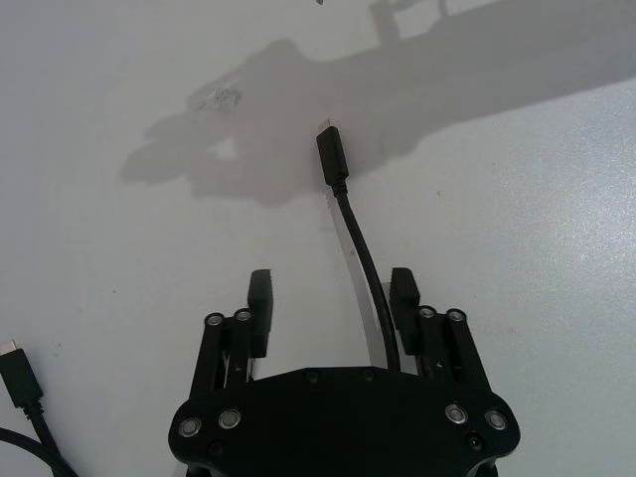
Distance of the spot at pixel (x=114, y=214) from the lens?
The depth at the spot at pixel (x=114, y=214) is 20.3 cm.
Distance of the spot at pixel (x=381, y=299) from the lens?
The depth at the spot at pixel (x=381, y=299) is 16.7 cm.
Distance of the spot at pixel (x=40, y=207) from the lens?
The depth at the spot at pixel (x=40, y=207) is 20.9 cm.
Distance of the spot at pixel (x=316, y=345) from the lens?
The depth at the spot at pixel (x=316, y=345) is 17.1 cm.
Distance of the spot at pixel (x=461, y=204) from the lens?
The depth at the spot at pixel (x=461, y=204) is 18.8 cm.
